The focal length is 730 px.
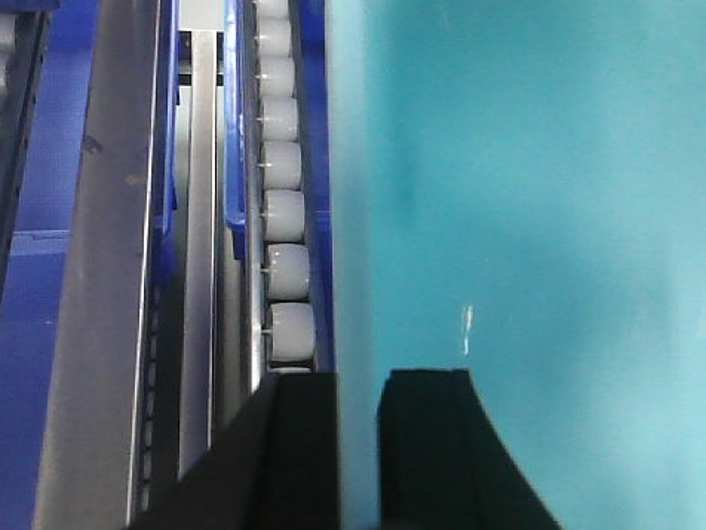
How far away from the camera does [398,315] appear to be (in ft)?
0.72

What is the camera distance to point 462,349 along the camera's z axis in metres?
0.22

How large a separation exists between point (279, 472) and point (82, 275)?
28.4 centimetres

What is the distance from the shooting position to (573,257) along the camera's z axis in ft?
0.66

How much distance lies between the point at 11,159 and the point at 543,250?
0.33m

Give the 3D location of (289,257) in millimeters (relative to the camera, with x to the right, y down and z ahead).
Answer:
(-34, -4, 393)

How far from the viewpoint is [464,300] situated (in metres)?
0.21

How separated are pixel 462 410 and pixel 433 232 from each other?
12.2 centimetres

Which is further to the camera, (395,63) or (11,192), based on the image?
(11,192)

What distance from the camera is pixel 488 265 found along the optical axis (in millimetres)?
211

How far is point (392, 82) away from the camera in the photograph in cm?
22.5

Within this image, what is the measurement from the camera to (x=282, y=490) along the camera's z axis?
8.7 cm

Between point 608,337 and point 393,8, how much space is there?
0.12 m

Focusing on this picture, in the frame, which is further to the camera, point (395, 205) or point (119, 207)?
point (119, 207)

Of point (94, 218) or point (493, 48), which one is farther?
point (94, 218)

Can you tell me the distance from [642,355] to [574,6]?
10.1cm

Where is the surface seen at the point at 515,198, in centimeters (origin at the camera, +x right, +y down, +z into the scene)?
(4.6, -1.9, 20.6)

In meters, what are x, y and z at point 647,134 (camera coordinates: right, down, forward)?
(0.080, -0.036, 0.198)

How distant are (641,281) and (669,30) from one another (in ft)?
0.24

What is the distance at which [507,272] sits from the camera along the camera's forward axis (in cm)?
20.9

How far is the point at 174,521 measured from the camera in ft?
0.25
